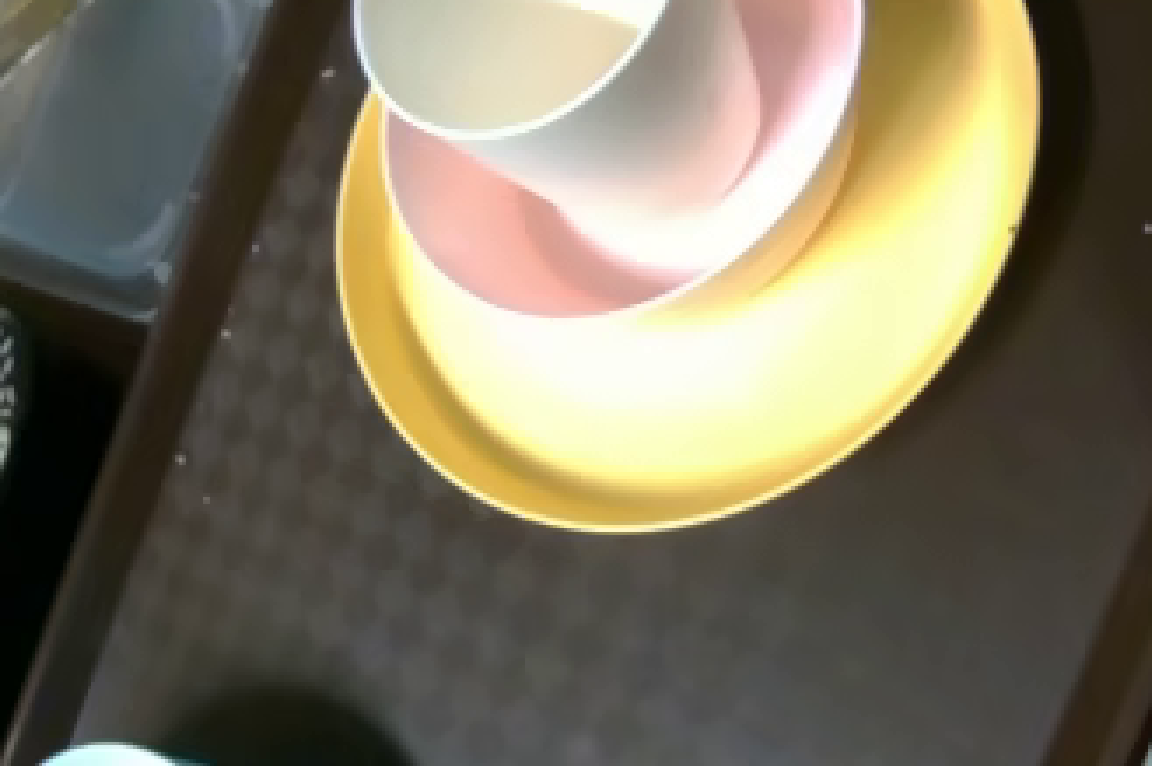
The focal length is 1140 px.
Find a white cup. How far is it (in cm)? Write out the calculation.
Location: (544, 5)
Edge pixels: (362, 57), (747, 57)
Apparent size = 747 − 362 = 385 px
Actual size ≈ 7.9 cm
Distance from the camera = focal length × actual size / apparent size = 1140 × 7.9 / 385 = 23.4 cm
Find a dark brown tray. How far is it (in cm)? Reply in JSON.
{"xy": [772, 725], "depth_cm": 27.0}
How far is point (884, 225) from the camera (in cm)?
26.9
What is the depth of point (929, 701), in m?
0.253
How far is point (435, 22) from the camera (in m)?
0.236
